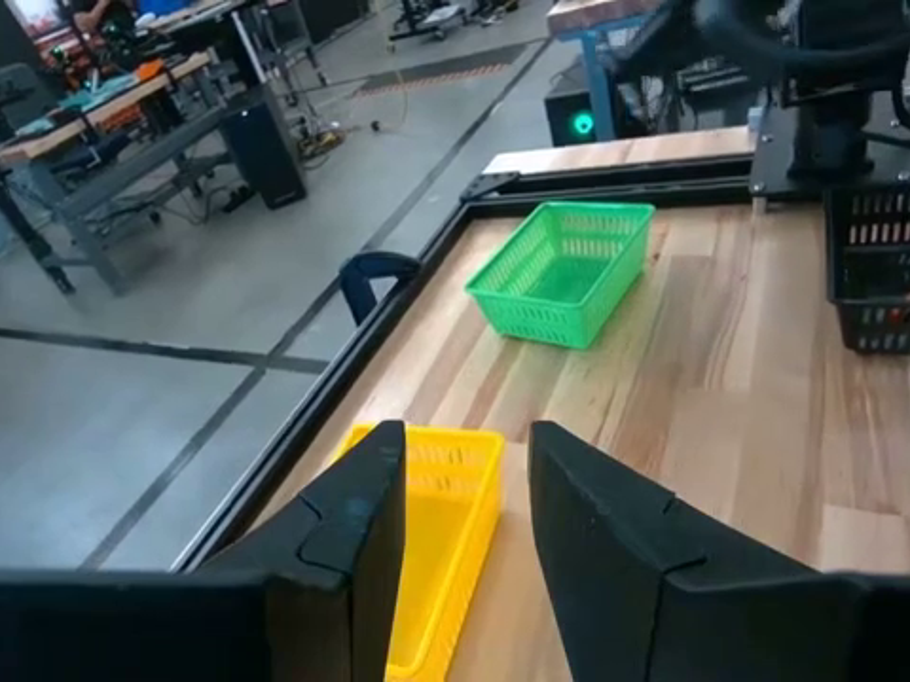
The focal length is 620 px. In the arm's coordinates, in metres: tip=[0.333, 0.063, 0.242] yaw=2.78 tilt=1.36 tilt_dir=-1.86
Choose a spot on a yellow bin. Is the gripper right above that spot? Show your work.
Yellow bin: at (454, 457)
Spot straight below the gripper: below the picture
Gap right in the picture ≈ -0.052 m
Gap up in the picture ≈ 0.216 m
Picture right, in the arm's axes = (cos(yaw), sin(yaw)) = (cos(2.78), sin(2.78)) = (-0.935, 0.354)
Picture up, in the arm's axes = (-sin(yaw), cos(yaw)) = (-0.354, -0.935)
Move = gap right * picture right + gap up * picture up = -0.052 * (-0.935, 0.354) + 0.216 * (-0.354, -0.935) = (-0.028, -0.220) m
New position = tip + move = (0.333, 0.063) + (-0.028, -0.220) = (0.305, -0.157) m
Distance to move = sqrt((-0.028)^2 + (-0.220)^2) = 0.222 m
Lined up (within 0.02 m)? 0.222 >= 0.02, so no
